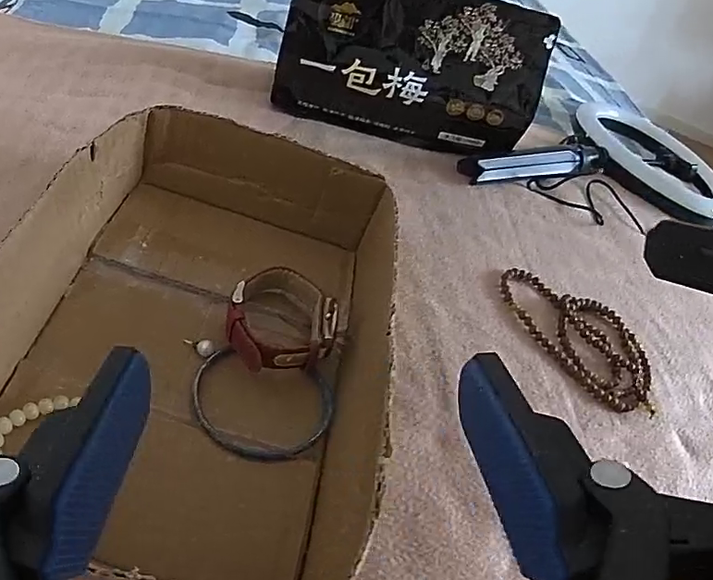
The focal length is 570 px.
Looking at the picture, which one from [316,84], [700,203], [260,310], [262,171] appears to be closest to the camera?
[260,310]

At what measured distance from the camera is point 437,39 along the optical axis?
17.51 inches

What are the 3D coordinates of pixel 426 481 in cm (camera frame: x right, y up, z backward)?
(3.7, -9.8, -28.0)

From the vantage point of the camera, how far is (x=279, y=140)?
0.34 m

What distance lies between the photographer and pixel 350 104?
47.8 cm

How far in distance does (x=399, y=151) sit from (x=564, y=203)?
0.563 feet

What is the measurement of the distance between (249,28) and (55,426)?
2.029 feet

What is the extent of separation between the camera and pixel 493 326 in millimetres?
375

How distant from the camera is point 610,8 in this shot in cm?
157.6

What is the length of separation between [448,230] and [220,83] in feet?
0.80

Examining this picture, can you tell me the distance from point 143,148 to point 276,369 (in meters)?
0.17

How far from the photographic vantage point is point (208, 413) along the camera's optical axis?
0.867ft

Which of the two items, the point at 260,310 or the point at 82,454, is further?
the point at 260,310

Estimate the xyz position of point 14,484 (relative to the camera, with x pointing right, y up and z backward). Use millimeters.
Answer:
(-48, -30, -69)

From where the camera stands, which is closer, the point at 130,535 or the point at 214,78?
the point at 130,535

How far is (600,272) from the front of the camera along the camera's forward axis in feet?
1.52

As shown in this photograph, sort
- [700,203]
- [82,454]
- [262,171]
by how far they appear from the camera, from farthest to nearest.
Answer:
1. [700,203]
2. [262,171]
3. [82,454]

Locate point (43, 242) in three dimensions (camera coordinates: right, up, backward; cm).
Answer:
(-15.2, 2.0, -24.9)

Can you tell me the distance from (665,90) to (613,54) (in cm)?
29.6

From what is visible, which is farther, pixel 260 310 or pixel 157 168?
pixel 157 168

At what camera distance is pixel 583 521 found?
0.245 feet

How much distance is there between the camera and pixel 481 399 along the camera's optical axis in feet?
0.35

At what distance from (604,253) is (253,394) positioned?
35.6 centimetres
